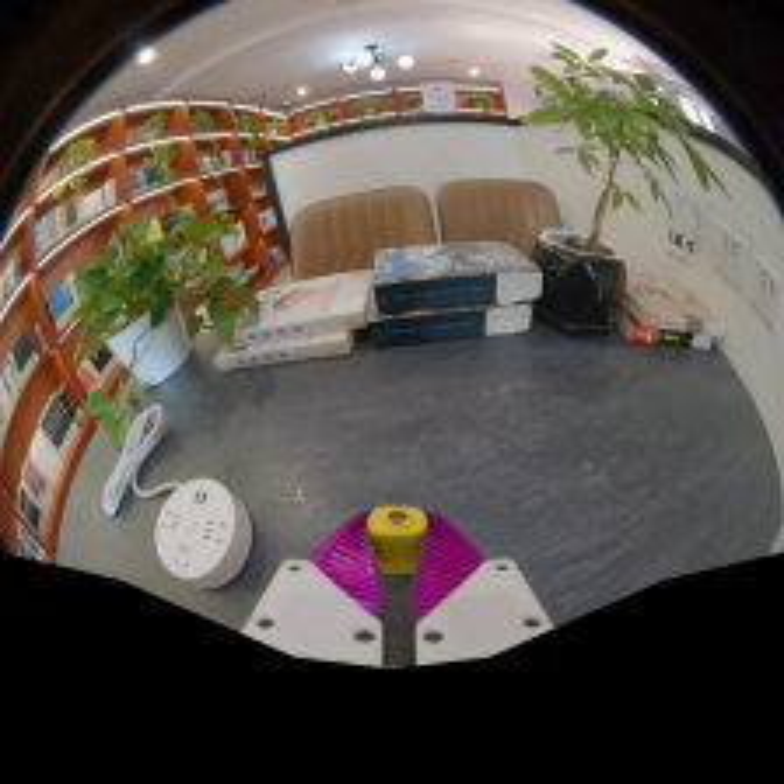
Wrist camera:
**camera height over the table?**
8.7 inches

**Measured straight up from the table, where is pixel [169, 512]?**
1.2 inches

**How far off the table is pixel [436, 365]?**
0.0 inches

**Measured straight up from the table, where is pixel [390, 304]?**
2.3 inches

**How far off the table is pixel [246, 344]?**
1.2 inches

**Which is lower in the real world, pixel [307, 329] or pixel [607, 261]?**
pixel [307, 329]

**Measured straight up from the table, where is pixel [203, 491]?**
1.2 inches

